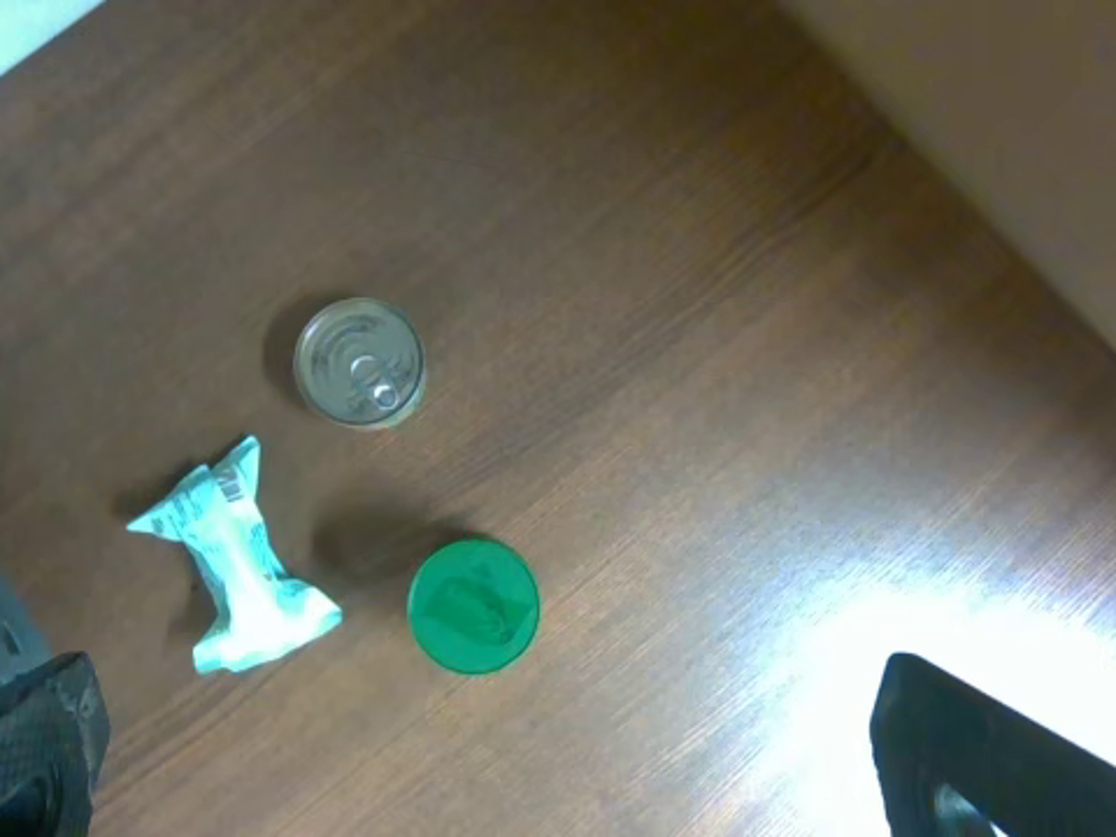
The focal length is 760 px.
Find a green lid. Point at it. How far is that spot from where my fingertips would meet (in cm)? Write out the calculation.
Where the fingertips would meet: at (491, 693), depth ≈ 9.5 cm
Green lid: at (477, 596), depth ≈ 37.2 cm
Ahead = object depth − fingertip depth = 37.2 − 9.5 = 27.7 cm
Right of the fingertips ≈ -0.7 cm
Down from the fingertips ≈ 5.4 cm
Straight-line distance = √(ahead² + right² + down²) = √(27.7² + (-0.7)² + 5.4²) = 28.2 cm
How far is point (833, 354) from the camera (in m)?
0.475
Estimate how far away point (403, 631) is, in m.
0.449
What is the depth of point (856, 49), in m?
0.488
